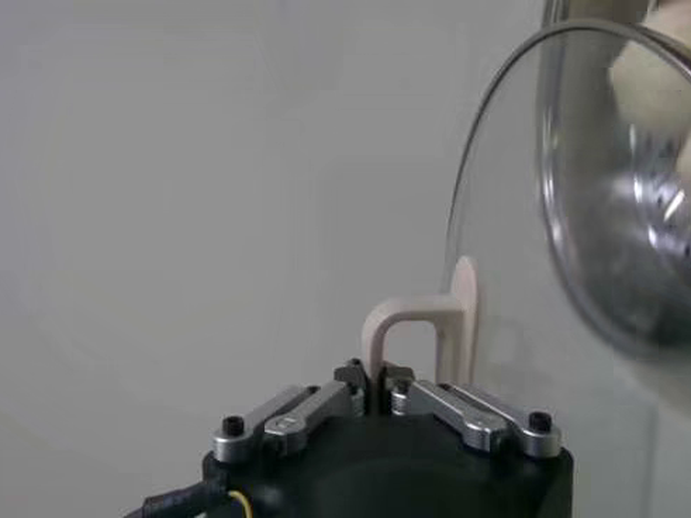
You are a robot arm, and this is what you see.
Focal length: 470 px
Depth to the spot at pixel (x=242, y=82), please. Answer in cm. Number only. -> 55.3
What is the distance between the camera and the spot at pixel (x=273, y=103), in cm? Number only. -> 55.2
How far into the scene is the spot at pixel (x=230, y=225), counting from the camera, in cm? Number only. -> 57.8
